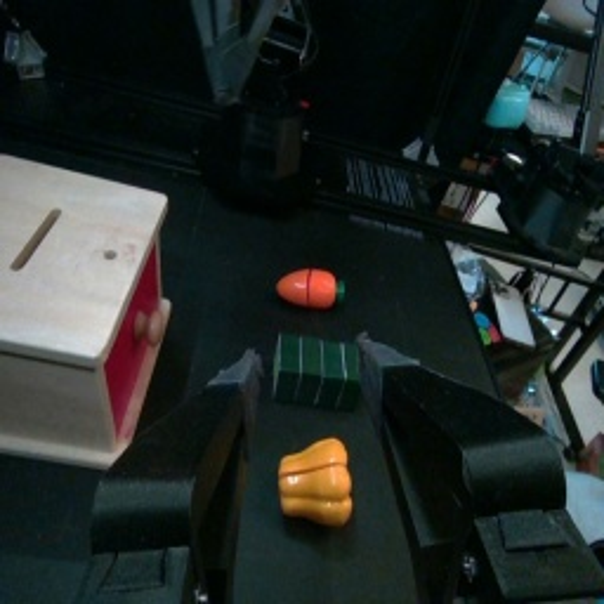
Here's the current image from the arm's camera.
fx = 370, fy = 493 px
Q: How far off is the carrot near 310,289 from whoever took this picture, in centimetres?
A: ~41.7 cm
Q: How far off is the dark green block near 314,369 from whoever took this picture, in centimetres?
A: ~33.9 cm
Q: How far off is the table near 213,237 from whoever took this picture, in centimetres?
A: ~47.2 cm
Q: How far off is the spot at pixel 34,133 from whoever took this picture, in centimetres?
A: ~50.7 cm
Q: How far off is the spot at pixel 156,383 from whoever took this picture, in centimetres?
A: ~33.8 cm
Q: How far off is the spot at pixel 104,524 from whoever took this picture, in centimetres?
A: ~6.8 cm
